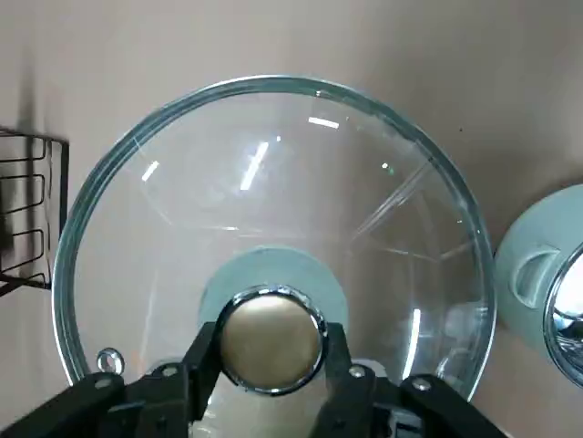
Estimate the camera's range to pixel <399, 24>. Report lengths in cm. Approximately 44.2 centimetres.
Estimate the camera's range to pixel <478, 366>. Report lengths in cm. Approximately 17.7 centimetres.
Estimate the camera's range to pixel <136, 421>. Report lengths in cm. Approximately 7.8 centimetres.
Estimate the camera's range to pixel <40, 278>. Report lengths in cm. Approximately 53.9 centimetres.
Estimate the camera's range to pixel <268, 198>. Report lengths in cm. Approximately 22.1 centimetres.
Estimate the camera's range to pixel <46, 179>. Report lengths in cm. Approximately 50.2 centimetres.
